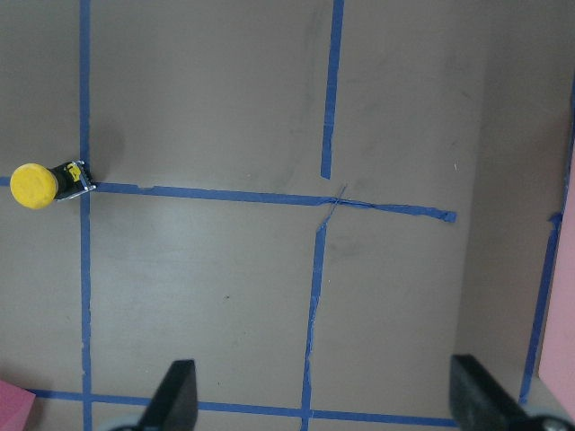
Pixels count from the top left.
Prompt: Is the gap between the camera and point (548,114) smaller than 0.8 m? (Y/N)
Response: Y

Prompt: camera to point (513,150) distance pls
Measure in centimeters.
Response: 41.0 cm

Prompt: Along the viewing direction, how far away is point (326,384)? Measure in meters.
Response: 0.456 m

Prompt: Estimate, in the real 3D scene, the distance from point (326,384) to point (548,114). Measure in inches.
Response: 14.1 in

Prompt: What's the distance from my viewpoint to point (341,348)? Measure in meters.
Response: 0.449 m

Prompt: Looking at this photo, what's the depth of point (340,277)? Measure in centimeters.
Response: 43.6 cm

